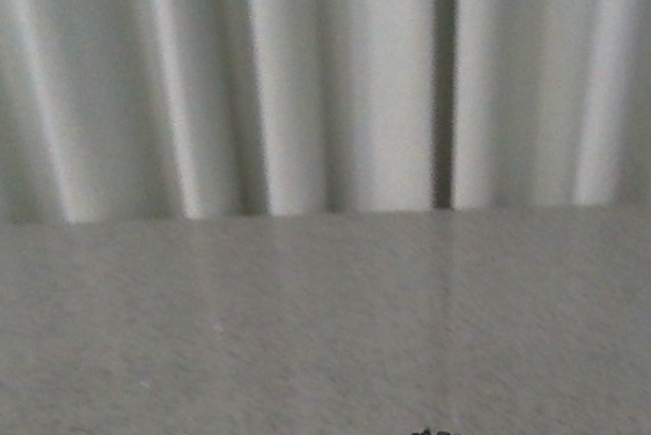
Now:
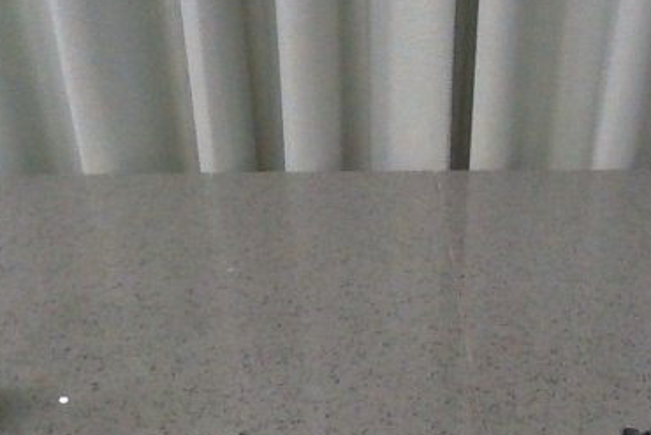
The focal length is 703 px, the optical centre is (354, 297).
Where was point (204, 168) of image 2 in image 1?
[189, 212]
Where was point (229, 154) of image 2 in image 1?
[213, 193]
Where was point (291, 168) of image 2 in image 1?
[276, 209]
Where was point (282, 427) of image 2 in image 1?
out of view
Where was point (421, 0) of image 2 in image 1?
[400, 45]
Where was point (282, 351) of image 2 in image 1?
[270, 417]
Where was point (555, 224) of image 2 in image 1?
[538, 267]
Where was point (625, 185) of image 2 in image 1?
[607, 222]
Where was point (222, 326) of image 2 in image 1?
[211, 391]
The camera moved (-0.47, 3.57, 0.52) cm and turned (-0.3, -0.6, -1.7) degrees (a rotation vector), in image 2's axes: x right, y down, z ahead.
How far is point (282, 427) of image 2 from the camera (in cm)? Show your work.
Same point in image 1: out of view, so can't triangulate
Depth by eye ≈ 34.6 cm
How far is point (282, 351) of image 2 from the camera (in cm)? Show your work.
Same point in image 1: (270, 417)
Lens distortion: small
Corrected for the turn = (270, 417) rotated by (0.3, 0.6, 1.7) degrees = (274, 411)
Shift in y = 411 - 351 = 60 px
Pixels from centre = 411 - 297 = 114 px
Depth = (focal length · move down - pixels from centre · move ahead) / shift = (703 · 3.57 - 114 · 0.52) / 60 = (2509.71 - 59.28) / 60 = 2450.43 / 60 = 40.8 cm
